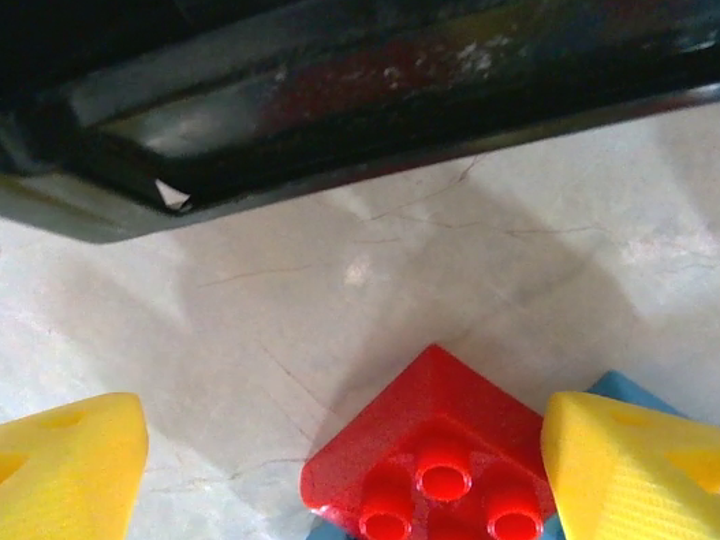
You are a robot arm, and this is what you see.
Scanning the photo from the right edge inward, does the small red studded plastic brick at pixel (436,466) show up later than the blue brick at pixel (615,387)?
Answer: Yes
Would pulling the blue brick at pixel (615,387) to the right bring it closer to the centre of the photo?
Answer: No
